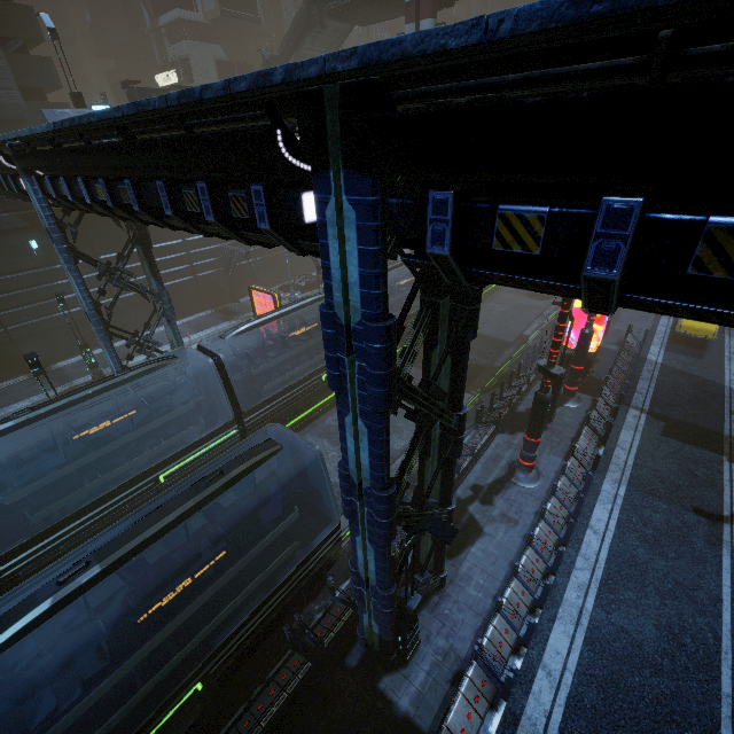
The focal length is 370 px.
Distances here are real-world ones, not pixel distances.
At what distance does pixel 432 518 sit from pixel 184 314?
2933 cm

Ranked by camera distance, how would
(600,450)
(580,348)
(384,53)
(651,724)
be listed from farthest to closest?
(580,348) → (600,450) → (651,724) → (384,53)

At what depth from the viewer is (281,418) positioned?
17.4 meters

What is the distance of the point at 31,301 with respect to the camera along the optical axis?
2238 centimetres

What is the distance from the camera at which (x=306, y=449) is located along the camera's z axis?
32.8 feet

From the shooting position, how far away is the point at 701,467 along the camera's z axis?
48.0 feet

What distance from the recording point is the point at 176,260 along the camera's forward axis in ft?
92.3

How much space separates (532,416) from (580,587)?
5.29 m

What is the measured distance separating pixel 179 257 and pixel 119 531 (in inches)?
987

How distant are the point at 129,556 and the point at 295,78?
831 cm

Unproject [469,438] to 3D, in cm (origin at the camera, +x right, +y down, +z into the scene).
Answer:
(457, 319, 1634)

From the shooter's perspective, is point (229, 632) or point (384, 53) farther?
point (229, 632)

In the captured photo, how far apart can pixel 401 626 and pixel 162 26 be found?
6070 cm

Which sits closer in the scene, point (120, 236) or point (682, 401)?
point (682, 401)

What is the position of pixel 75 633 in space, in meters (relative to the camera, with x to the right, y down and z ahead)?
(-5.99, 5.47, 7.53)

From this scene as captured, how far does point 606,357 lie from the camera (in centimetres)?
2212

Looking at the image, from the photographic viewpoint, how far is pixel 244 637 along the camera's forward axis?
8.98 metres

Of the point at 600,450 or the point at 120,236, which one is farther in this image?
the point at 120,236

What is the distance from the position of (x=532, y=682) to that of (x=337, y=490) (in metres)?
8.94

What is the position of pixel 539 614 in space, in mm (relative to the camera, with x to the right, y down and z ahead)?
(4868, 6971, 10352)

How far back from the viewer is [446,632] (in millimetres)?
10094

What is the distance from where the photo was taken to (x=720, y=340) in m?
23.3

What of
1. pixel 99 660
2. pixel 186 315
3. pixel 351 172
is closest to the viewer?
pixel 351 172
